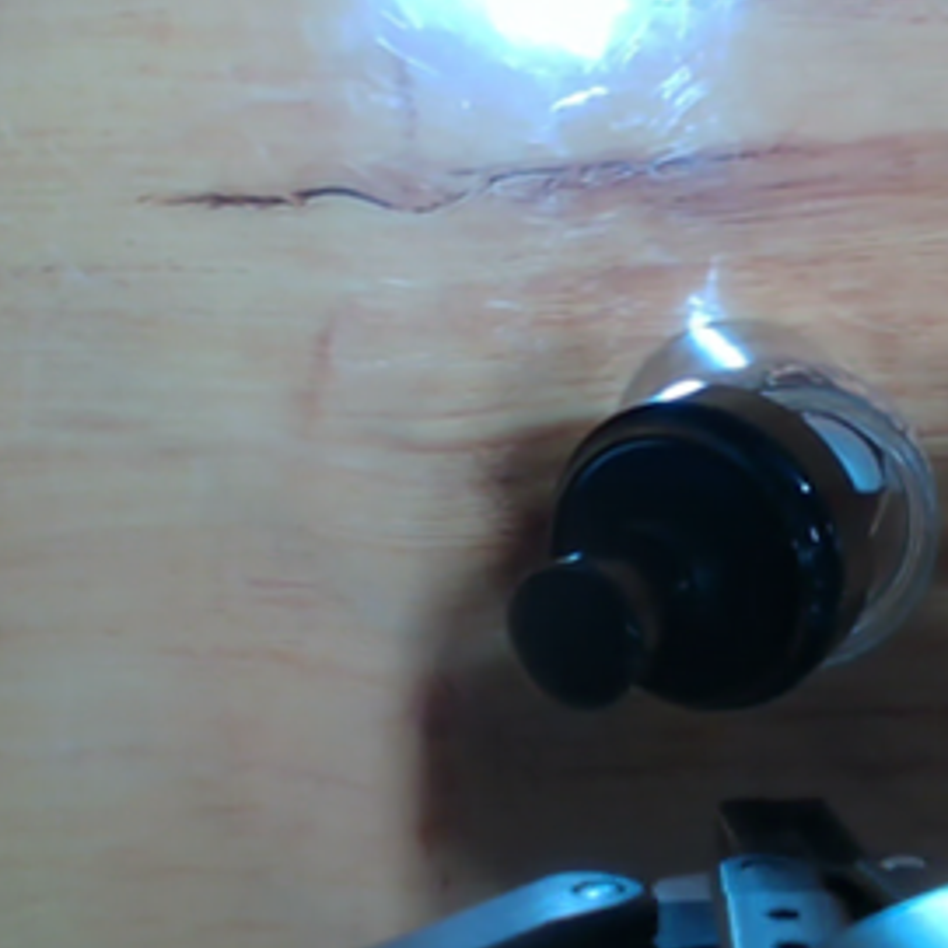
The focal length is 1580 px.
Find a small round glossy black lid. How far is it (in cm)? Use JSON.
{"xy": [687, 603], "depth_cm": 29.3}
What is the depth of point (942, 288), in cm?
41.1
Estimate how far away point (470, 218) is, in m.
0.410
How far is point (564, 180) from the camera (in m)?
0.408
